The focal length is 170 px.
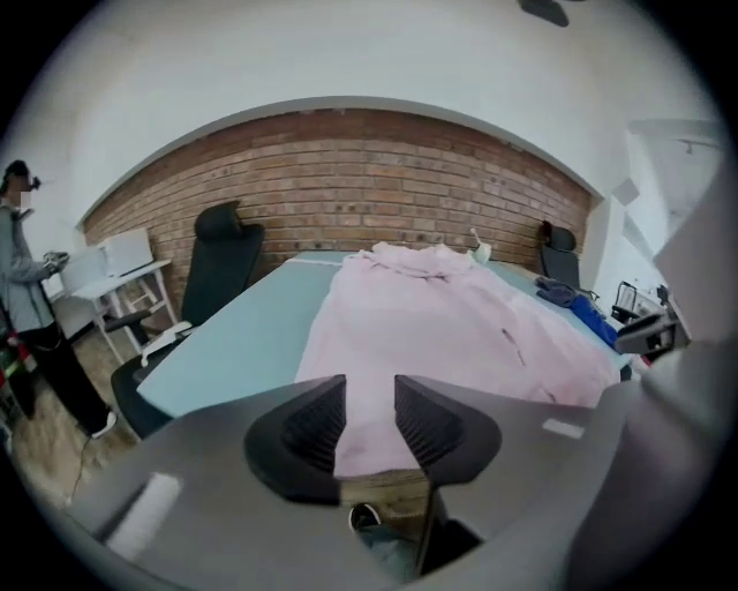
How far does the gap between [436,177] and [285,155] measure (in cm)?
71.3

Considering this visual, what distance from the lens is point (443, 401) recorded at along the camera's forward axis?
0.199 ft

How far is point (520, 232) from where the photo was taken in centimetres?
80.9

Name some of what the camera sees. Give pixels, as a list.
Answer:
- person [28, 323]
- garment [438, 323]

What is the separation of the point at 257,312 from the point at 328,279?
0.686ft

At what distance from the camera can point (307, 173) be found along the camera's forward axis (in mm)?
680

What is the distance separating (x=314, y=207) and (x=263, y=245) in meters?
0.329

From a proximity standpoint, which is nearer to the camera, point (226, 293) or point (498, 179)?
point (226, 293)

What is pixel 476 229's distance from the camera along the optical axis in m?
0.804

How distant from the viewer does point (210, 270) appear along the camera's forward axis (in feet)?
2.068

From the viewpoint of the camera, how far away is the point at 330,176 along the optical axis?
692 mm

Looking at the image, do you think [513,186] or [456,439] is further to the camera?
[513,186]

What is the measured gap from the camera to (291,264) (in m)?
0.600

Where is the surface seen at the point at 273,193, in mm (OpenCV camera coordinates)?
(-445, -472, 704)

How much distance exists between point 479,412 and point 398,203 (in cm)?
84.6

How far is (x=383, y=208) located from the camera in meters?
0.761

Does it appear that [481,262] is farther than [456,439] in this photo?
Yes

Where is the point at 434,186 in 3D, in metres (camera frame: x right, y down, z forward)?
(0.315, -0.504, 0.723)
